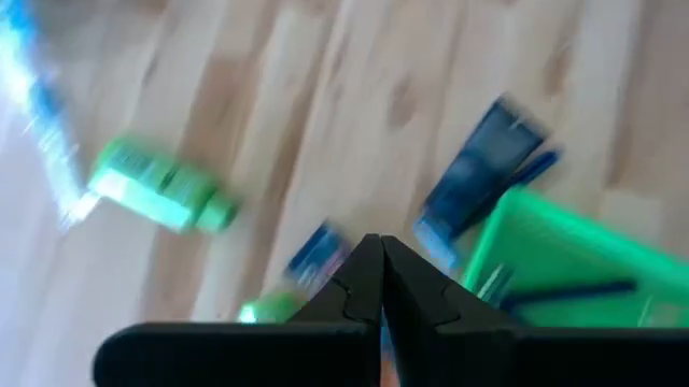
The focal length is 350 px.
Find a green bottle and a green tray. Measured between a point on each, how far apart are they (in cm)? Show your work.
Green bottle: at (166, 189), depth ≈ 23.6 cm
Green tray: at (561, 252), depth ≈ 24.7 cm
Gap in the image plane ≈ 28.0 cm
Depth gap = 24.7 - 23.6 = 1.1 cm
Total distance = √(gap in the image plane² + depth gap²) = √(28.0² + 1.1²) = 28.0 cm
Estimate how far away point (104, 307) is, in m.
0.26
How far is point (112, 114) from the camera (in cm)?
26.6
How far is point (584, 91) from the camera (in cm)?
25.8
